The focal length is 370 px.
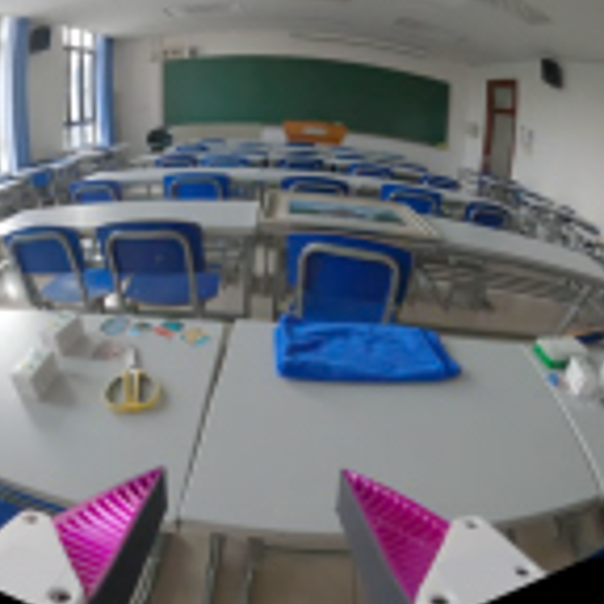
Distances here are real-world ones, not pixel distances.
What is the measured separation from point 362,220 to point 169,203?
2.634 feet

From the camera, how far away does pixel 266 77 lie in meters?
5.797

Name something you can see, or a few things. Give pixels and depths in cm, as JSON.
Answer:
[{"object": "green chalkboard", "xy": [299, 98], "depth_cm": 601.7}, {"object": "blue towel", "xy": [362, 354], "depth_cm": 58.4}, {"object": "white table", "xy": [249, 434], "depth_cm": 43.2}]

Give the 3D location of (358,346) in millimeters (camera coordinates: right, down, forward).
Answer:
(95, 71, 604)

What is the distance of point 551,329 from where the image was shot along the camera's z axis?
8.356ft

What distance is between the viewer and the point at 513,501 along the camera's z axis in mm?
354

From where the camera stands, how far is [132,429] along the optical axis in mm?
410

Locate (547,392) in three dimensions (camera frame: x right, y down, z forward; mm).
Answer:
(466, 152, 553)

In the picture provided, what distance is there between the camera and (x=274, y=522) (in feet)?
1.073

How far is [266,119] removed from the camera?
6167mm

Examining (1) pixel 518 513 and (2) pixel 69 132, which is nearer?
(1) pixel 518 513

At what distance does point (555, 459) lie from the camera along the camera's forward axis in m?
0.412

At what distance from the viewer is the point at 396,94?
604.3cm

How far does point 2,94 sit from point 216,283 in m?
4.613

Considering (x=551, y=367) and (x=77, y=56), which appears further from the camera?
(x=77, y=56)

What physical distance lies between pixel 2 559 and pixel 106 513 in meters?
0.045

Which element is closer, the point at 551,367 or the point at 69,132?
the point at 551,367

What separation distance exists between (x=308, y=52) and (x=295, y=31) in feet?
1.673
